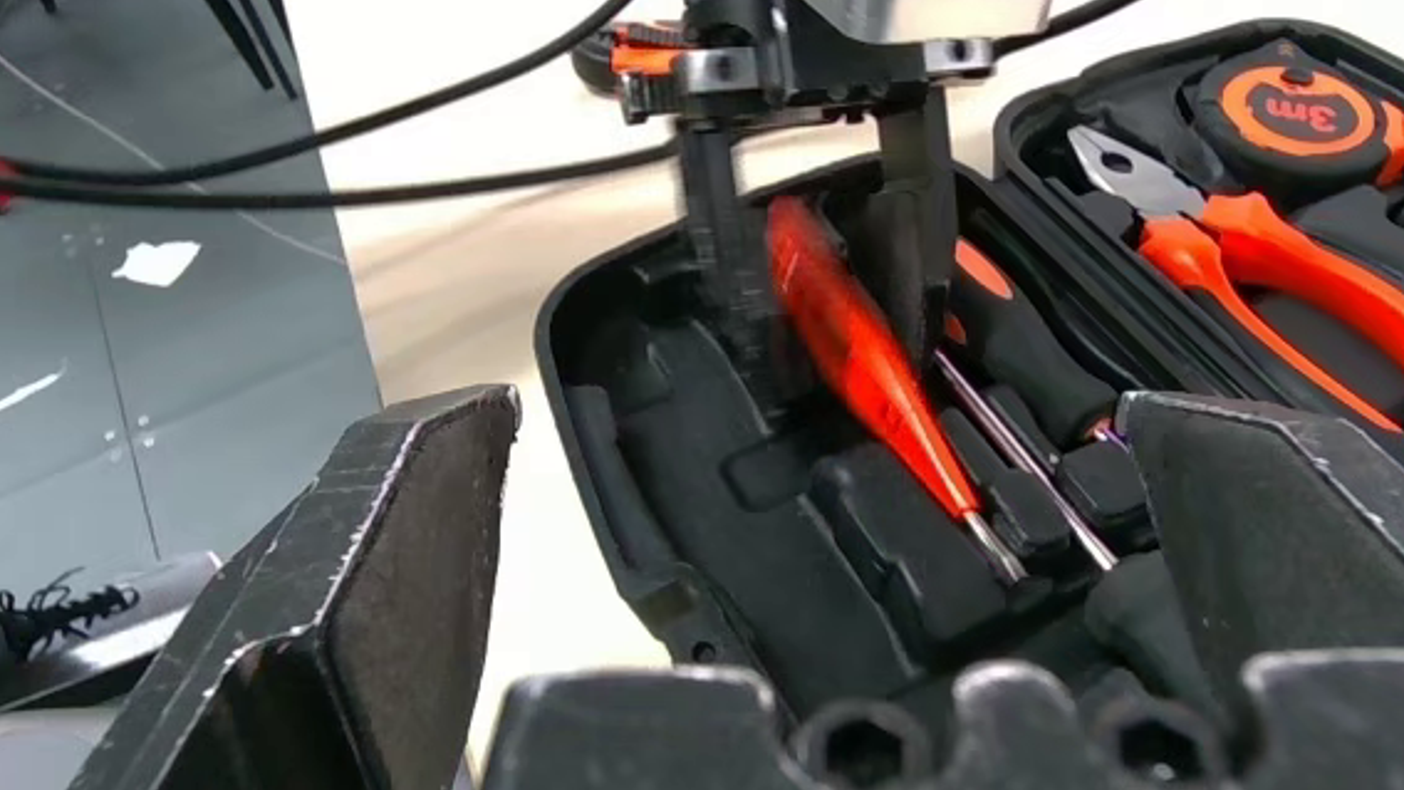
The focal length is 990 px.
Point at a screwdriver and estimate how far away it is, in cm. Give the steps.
Location: (848, 338)
Endpoints: (856, 417), (915, 379)
Size in the image = sqrt((915 - 856)**2 + (417 - 379)**2) = 70 px
Real size ~ 1.7 cm
Depth = focal length * real size / size in the image = 990 * 1.7 / 70 = 24.0 cm
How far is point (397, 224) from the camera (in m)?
0.33
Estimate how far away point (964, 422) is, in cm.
24.2
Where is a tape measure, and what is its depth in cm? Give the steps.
Location: (1288, 122)
Endpoints: (1206, 74), (1388, 185)
Size in the image = sqrt((1388 - 1206)**2 + (185 - 74)**2) = 213 px
Real size ~ 6.4 cm
Depth = focal length * real size / size in the image = 990 * 6.4 / 213 = 29.7 cm
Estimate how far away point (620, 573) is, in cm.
20.9
